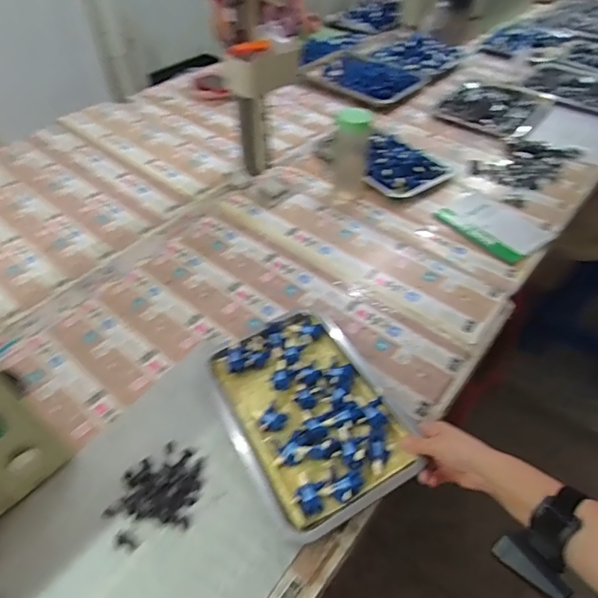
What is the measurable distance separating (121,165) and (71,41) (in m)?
1.107

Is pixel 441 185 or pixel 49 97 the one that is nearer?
pixel 441 185

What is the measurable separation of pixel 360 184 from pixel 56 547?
0.826 meters

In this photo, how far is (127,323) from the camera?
2.437 ft

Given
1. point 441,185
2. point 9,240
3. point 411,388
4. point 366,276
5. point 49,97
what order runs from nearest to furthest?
point 411,388
point 366,276
point 9,240
point 441,185
point 49,97

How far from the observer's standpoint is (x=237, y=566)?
50.3 cm

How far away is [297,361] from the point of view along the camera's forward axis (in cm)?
66.4

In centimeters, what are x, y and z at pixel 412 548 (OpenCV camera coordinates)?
(27.7, 60.7, 108.6)

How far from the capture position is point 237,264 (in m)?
0.828

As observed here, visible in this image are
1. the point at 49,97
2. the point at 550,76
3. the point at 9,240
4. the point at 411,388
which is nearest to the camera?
the point at 411,388

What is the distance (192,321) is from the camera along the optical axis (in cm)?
73.9

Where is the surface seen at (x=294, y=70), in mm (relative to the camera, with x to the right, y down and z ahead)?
(-9, -434, 848)

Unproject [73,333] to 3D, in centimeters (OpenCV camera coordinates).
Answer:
(-36.8, 5.6, 72.9)

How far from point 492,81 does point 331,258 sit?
0.918 m

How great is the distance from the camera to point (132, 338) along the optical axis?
2.374 ft

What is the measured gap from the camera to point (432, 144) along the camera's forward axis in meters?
1.145

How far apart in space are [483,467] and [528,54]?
1.446m

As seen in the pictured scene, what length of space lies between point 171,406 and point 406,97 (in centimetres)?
108.3

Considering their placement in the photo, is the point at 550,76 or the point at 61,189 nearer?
the point at 61,189

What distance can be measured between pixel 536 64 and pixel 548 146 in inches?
18.43

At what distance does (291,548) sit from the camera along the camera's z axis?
20.00 inches

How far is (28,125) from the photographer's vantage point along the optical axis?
1.857 meters

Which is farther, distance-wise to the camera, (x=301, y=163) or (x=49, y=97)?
(x=49, y=97)
